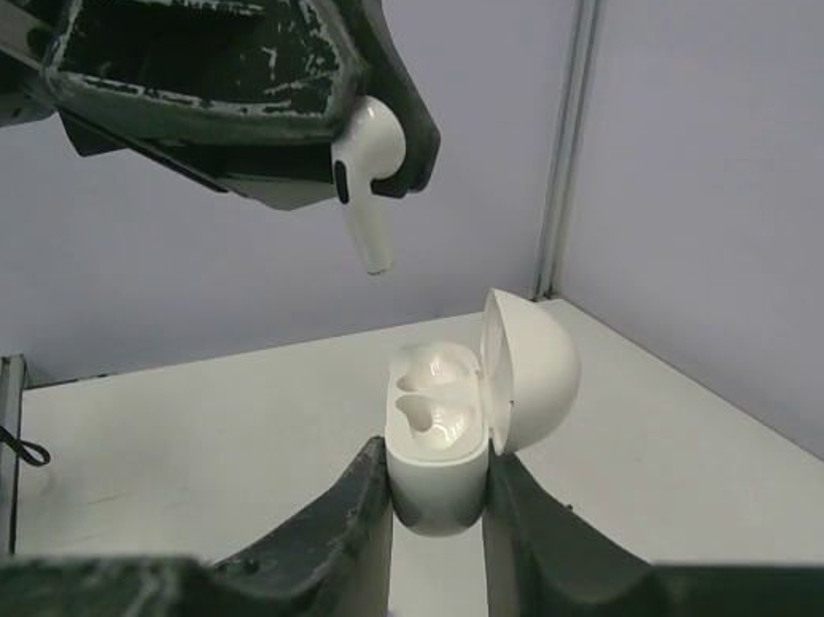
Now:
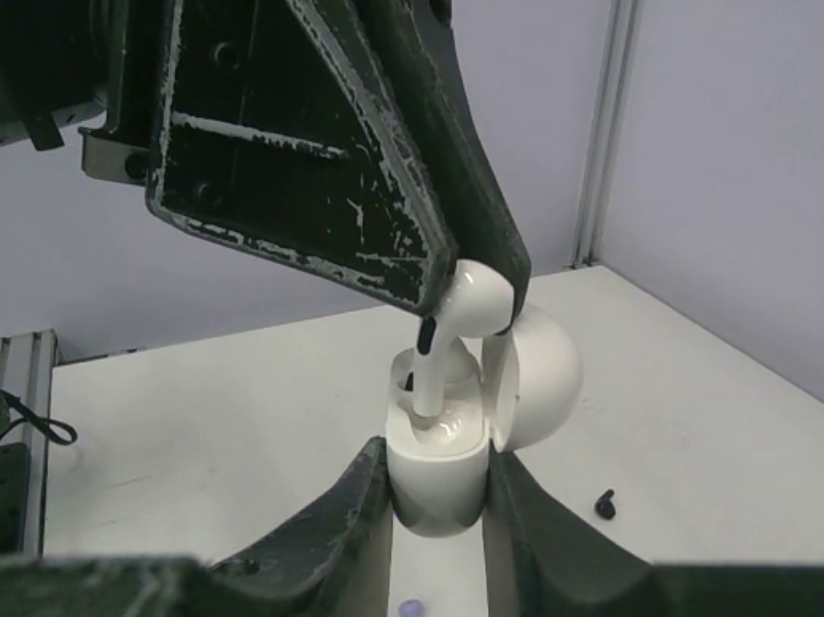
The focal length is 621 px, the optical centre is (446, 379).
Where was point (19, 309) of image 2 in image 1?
out of view
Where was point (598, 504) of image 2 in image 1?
hidden
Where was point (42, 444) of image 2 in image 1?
[12, 465]
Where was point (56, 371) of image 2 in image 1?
[26, 395]
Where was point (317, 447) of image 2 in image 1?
[289, 467]
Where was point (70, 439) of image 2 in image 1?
[43, 460]
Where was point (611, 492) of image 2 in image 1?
[571, 507]
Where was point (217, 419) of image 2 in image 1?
[189, 440]
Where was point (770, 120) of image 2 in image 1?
[712, 165]
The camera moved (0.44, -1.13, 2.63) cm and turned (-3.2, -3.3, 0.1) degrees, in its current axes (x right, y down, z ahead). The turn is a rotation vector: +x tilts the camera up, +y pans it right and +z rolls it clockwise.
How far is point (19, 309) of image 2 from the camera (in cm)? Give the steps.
In image 1: out of view, so can't triangulate
Depth by eye ≈ 66.7 cm
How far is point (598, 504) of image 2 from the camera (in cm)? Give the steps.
In image 1: hidden, so can't triangulate
Depth by eye ≈ 48.8 cm
